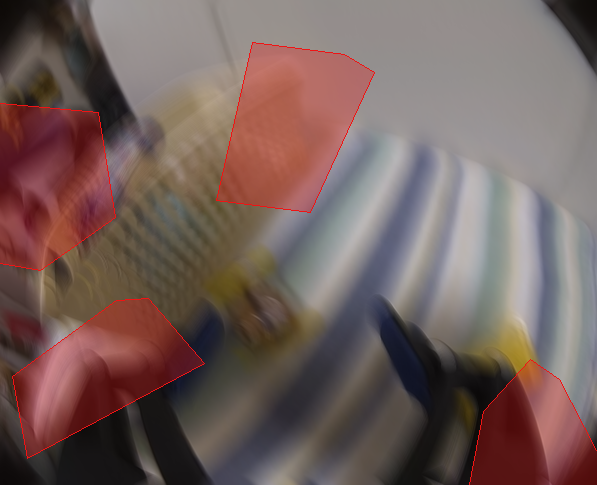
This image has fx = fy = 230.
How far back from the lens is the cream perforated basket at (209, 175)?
about 14.1 centimetres
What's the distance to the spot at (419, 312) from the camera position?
about 13.8 centimetres
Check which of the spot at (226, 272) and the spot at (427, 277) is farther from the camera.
the spot at (226, 272)
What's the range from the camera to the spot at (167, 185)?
about 11.2 centimetres
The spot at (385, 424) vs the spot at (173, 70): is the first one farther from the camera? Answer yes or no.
no
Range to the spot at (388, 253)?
about 16.7 centimetres
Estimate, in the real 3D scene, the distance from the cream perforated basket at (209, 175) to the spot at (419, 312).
about 17.1 centimetres
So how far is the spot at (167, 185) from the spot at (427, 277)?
about 18.3 centimetres
